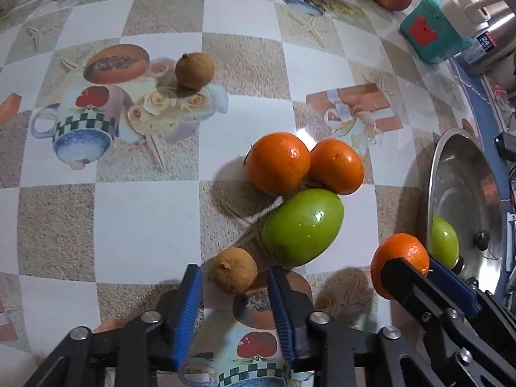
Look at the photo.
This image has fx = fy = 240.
Question: How wide does the hand have to open to take the small brown fruit at (x=234, y=270) (mm)? Number only.
Answer: 24

Question: Range to the green fruit at (x=302, y=227) (mm)? Number only.
Answer: 119

Question: How far from the camera would you say the small brown fruit at (x=234, y=270) is (mm)? Number only.
Answer: 121

Question: How far are the green fruit at (x=302, y=227) and the small brown fruit at (x=234, y=270) from each other (mm)? Number only.
Answer: 41

